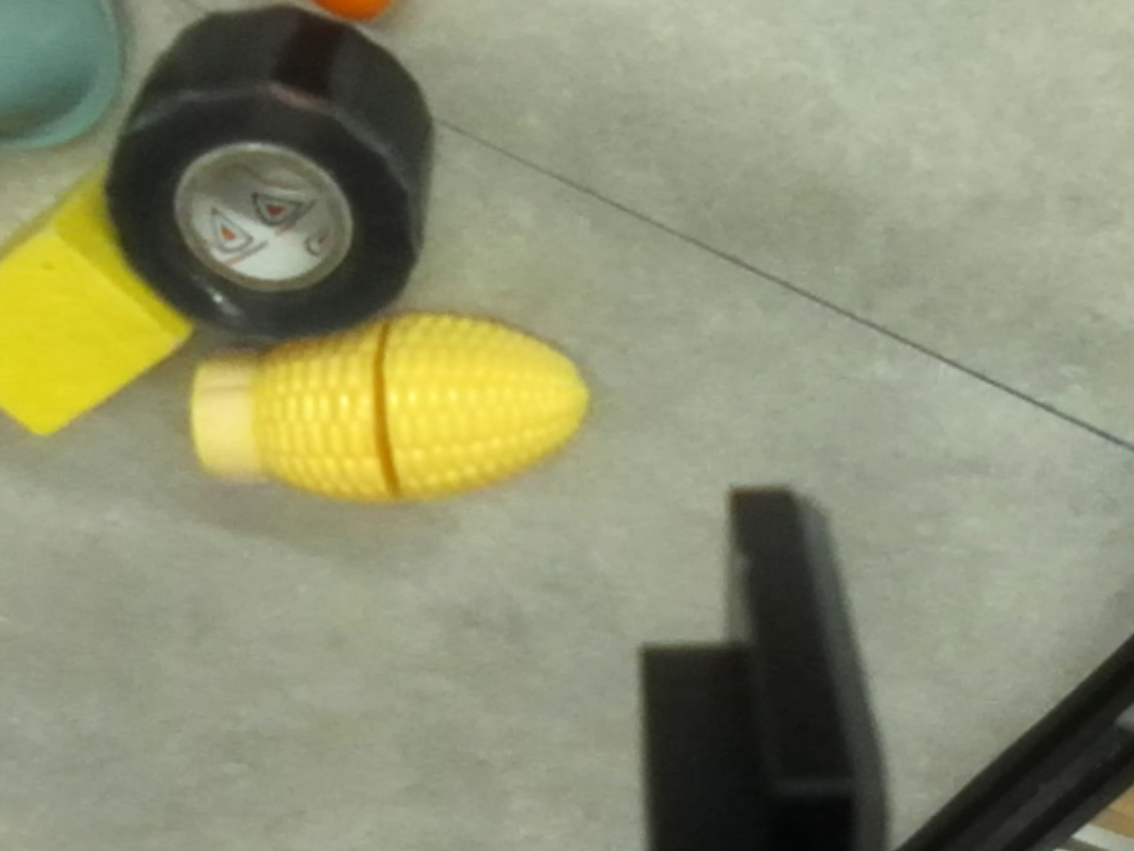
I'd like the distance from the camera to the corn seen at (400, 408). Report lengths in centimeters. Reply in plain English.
In this image, the depth of the corn seen at (400, 408) is roughly 36.7 centimeters.
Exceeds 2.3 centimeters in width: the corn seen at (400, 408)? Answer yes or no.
yes
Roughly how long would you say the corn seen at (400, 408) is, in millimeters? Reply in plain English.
The real-world length of the corn seen at (400, 408) comes to approximately 80 millimeters.
